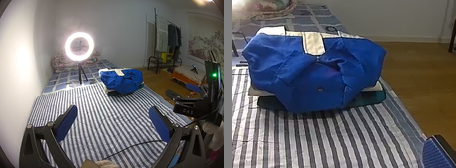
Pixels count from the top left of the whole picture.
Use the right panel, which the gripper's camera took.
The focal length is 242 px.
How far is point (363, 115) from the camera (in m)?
0.54
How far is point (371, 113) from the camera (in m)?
0.55
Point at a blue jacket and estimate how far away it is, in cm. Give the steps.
Position in the image: (316, 73)
Edges: (248, 65), (378, 81)
Size in pixels = √((378 − 248)² + (81 − 65)²) = 131 px
True size ≈ 30.2 cm
Distance = focal length × true size / size in pixels = 242 × 30.2 / 131 = 55.8 cm
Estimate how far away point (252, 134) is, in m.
0.47
